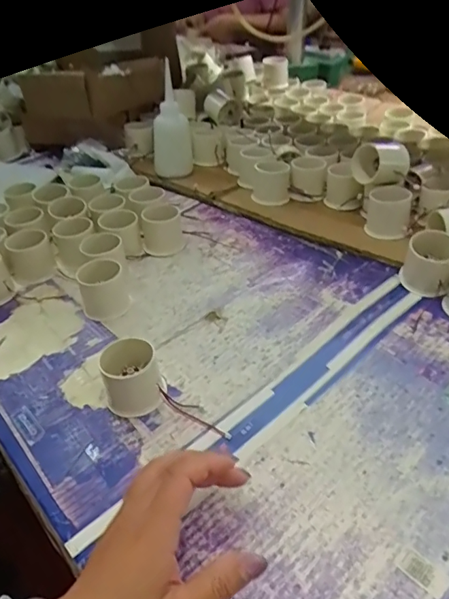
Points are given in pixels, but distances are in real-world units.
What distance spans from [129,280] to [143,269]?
0.094 feet

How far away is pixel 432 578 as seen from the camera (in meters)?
0.314

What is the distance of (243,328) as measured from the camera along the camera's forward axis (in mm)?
515

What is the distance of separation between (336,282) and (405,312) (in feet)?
0.285

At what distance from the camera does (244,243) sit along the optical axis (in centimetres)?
64.7

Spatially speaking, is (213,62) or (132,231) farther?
(213,62)

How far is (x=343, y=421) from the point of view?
16.39 inches

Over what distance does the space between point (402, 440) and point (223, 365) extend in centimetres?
17.6

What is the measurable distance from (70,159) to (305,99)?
0.472 metres

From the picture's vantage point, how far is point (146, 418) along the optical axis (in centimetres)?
43.0

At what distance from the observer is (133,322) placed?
1.767 ft

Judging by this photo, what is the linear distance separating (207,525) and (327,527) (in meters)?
0.088

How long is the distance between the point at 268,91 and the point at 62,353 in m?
0.779

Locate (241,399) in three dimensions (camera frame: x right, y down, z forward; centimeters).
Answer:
(1.5, 9.2, 44.3)

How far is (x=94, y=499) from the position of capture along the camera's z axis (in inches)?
14.64

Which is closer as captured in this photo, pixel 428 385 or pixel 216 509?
pixel 216 509

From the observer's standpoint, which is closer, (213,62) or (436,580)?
(436,580)

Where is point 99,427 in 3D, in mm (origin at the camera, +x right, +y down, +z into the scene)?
(-111, 114, 426)

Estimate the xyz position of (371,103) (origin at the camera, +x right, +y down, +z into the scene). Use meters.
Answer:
(0.316, -0.421, 1.026)

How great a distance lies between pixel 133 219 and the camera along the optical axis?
63.1cm

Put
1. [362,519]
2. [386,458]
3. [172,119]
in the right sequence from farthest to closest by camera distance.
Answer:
[172,119] > [386,458] > [362,519]

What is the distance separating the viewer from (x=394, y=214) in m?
0.601

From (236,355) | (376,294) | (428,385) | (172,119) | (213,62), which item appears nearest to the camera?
(428,385)
